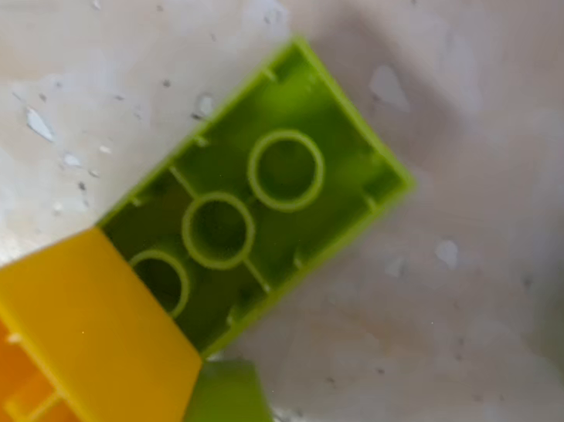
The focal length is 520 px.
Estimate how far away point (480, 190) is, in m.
0.110
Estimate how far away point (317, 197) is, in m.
0.099
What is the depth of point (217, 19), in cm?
11.1
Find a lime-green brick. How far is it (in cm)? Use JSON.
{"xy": [285, 174], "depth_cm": 9.7}
